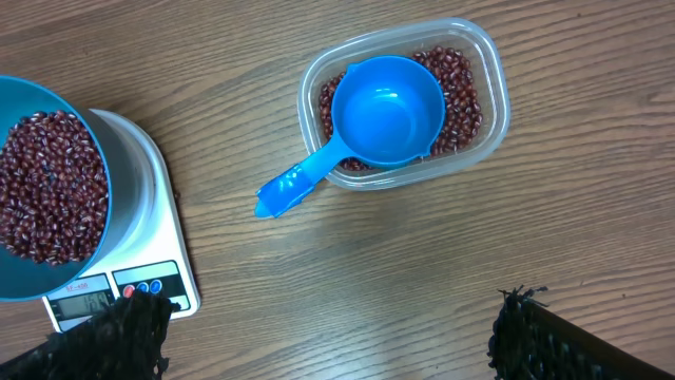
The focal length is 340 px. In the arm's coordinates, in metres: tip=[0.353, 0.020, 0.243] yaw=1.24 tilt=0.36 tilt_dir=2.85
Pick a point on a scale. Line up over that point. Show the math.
Scale: at (143, 265)
Spot straight below the gripper: (339, 205)
Offset right in the image ~ -0.192 m
Offset up in the image ~ -0.061 m
Image right, in the arm's axes = (cos(yaw), sin(yaw)) = (cos(1.24), sin(1.24)) = (0.325, 0.946)
Image up, in the arm's axes = (-sin(yaw), cos(yaw)) = (-0.946, 0.325)
Move = offset right * image right + offset up * image up = -0.192 * (0.325, 0.946) + (-0.061) * (-0.946, 0.325) = (-0.005, -0.201) m
Target = tip + move = (0.353, 0.020) + (-0.005, -0.201) = (0.348, -0.181) m
Length of the move = sqrt((-0.005)**2 + (-0.201)**2) = 0.201 m
Lined up before the move (within 0.02 m)? 0.201 >= 0.02, so no
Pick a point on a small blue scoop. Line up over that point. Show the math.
Small blue scoop: at (387, 110)
Spot straight below the gripper: (339, 205)
Offset right in the image ~ 0.043 m
Offset up in the image ~ 0.090 m
Image right, in the arm's axes = (cos(yaw), sin(yaw)) = (cos(1.24), sin(1.24)) = (0.325, 0.946)
Image up, in the arm's axes = (-sin(yaw), cos(yaw)) = (-0.946, 0.325)
Move = offset right * image right + offset up * image up = 0.043 * (0.325, 0.946) + 0.090 * (-0.946, 0.325) = (-0.071, 0.070) m
Target = tip + move = (0.353, 0.020) + (-0.071, 0.070) = (0.282, 0.090) m
Length of the move = sqrt((-0.071)**2 + 0.070**2) = 0.100 m
Lined up before the move (within 0.02 m)? 0.100 >= 0.02, so no
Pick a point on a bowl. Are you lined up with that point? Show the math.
Bowl: at (456, 33)
Spot straight below the gripper: (339, 205)
Offset right in the image ~ 0.090 m
Offset up in the image ~ 0.143 m
Image right, in the arm's axes = (cos(yaw), sin(yaw)) = (cos(1.24), sin(1.24)) = (0.325, 0.946)
Image up, in the arm's axes = (-sin(yaw), cos(yaw)) = (-0.946, 0.325)
Move = offset right * image right + offset up * image up = 0.090 * (0.325, 0.946) + 0.143 * (-0.946, 0.325) = (-0.106, 0.132) m
Target = tip + move = (0.353, 0.020) + (-0.106, 0.132) = (0.247, 0.152) m
Length of the move = sqrt((-0.106)**2 + 0.132**2) = 0.169 m
Lined up (within 0.02 m)? 0.169 >= 0.02, so no
